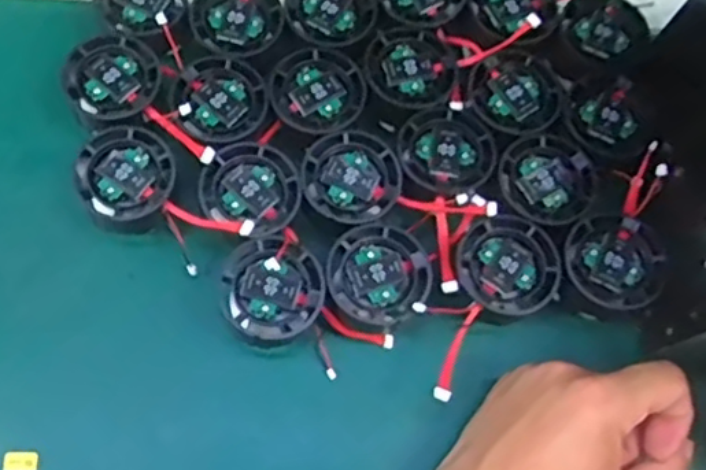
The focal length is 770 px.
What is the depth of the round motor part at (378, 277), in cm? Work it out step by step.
Opposite edges: (382, 224), (383, 330)
Real size: about 5.5 cm
Size in the image = sqrt((383 - 382)^2 + (330 - 224)^2) = 106 px
Depth = focal length * real size / size in the image = 770 * 5.5 / 106 = 40.0 cm
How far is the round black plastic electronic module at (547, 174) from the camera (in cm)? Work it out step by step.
Opposite edges: (496, 177), (597, 177)
Real size: about 5.4 cm
Size in the image = 597 - 496 = 101 px
Depth = focal length * real size / size in the image = 770 * 5.4 / 101 = 41.2 cm
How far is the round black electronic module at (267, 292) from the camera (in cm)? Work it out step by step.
Opposite edges: (273, 236), (273, 348)
Real size: about 5.7 cm
Size in the image = 348 - 236 = 112 px
Depth = focal length * real size / size in the image = 770 * 5.7 / 112 = 39.2 cm
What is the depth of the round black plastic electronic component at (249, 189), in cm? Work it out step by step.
Opposite edges: (197, 191), (301, 191)
Real size: about 5.5 cm
Size in the image = 301 - 197 = 104 px
Depth = focal length * real size / size in the image = 770 * 5.5 / 104 = 40.7 cm
